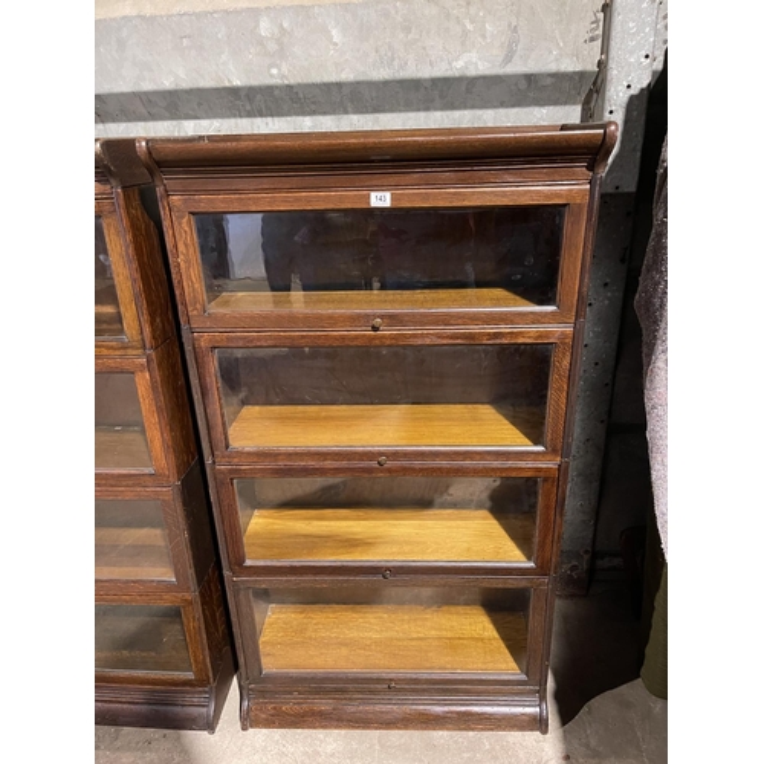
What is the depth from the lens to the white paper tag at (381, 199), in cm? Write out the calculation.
Opposite edges: (369, 199), (391, 199)
True span across the view ≈ 3.9 cm
Apparent span = 391 − 369 = 22 px
Focal length ≈ 580 px
Distance from the camera = focal length × true span ÷ apparent span = 580 × 3.9 ÷ 22 = 102.8 cm
